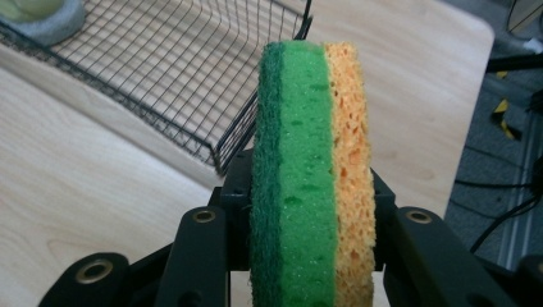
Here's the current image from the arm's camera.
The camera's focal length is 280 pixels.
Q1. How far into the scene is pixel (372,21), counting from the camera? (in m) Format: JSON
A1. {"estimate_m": 0.341}

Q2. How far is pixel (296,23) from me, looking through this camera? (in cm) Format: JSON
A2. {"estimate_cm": 32.3}

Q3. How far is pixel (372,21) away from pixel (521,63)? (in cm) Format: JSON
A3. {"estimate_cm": 98.3}

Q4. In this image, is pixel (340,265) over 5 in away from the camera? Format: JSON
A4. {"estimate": false}

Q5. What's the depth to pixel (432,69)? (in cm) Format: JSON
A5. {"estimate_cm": 32.4}

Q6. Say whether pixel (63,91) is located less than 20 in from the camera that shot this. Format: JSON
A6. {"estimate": true}

